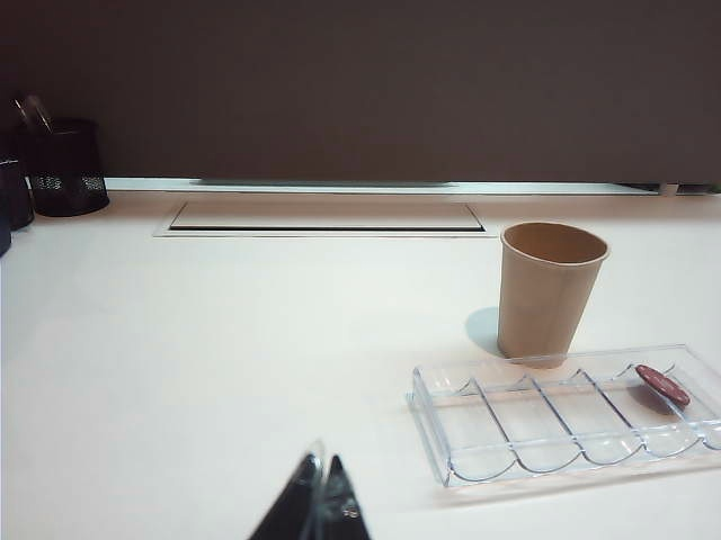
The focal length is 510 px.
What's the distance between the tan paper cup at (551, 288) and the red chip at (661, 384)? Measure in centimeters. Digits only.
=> 10.0
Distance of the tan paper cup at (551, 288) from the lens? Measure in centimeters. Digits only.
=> 34.2
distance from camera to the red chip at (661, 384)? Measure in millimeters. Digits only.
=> 347
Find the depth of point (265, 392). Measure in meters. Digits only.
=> 0.348
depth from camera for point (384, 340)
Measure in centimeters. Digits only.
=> 40.7
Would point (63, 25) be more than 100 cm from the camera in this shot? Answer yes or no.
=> no
